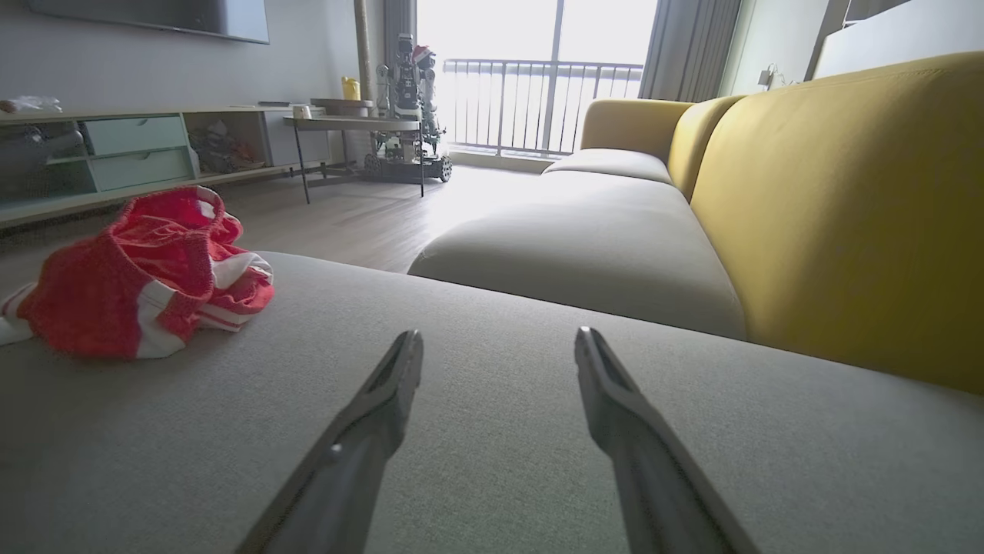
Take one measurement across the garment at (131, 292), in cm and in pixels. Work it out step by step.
True size ≈ 10.9 cm
Opposite edges: (108, 227), (154, 357)
Apparent size = sqrt((154 - 108)^2 + (357 - 227)^2) = 138 px
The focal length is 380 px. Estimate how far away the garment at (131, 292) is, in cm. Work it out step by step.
Depth = focal length * true size / apparent size = 380 * 10.9 / 138 = 30.0 cm
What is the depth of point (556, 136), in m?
3.767
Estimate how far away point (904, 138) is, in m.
0.378
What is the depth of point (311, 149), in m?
2.675
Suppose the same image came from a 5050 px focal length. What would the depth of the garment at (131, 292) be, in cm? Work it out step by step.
Depth = focal length * true size / apparent size = 5050 * 10.9 / 138 = 398.9 cm
